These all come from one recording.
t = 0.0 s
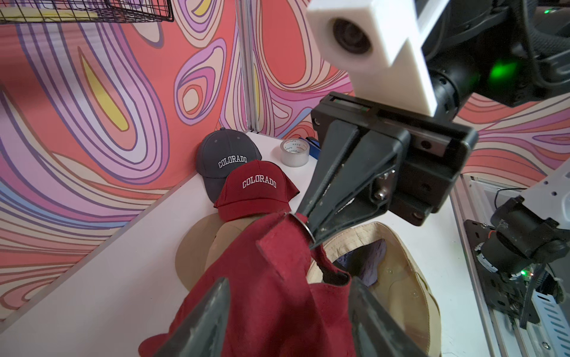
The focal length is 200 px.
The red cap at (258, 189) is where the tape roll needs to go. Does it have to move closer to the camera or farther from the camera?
closer

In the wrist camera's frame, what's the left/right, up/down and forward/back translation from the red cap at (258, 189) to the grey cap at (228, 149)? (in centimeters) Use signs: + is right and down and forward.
(-10, -10, +11)

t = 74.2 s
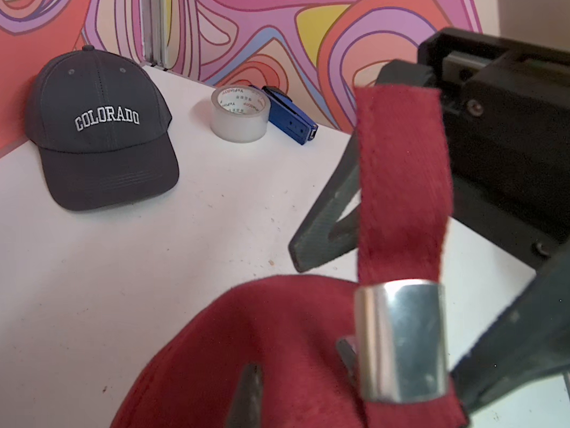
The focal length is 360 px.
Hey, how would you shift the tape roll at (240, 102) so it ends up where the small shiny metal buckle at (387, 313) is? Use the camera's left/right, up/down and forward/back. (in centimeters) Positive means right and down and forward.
(+6, +15, -54)

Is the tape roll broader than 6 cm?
yes

